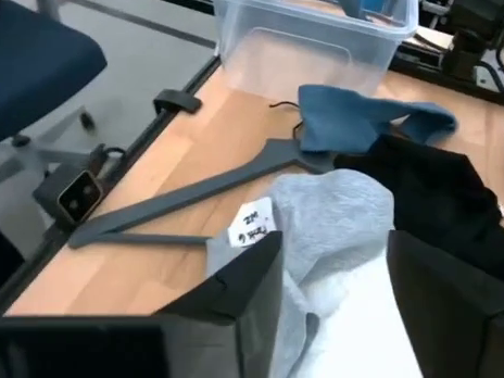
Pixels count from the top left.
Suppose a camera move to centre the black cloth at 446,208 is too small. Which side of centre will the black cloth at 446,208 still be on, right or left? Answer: right
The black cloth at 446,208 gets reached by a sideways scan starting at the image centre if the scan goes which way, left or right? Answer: right
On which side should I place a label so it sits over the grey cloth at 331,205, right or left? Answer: right
